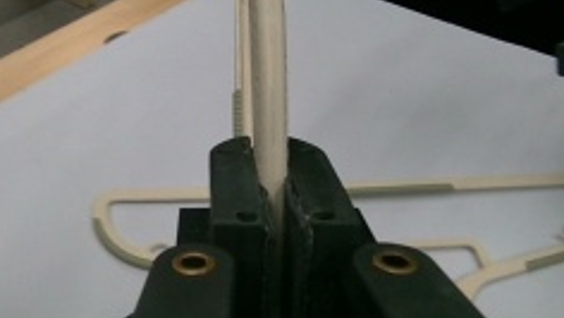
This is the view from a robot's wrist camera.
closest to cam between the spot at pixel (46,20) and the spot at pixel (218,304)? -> the spot at pixel (218,304)
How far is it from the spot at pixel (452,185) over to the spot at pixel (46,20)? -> 63.5 in
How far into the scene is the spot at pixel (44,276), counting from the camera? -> 13.5 in
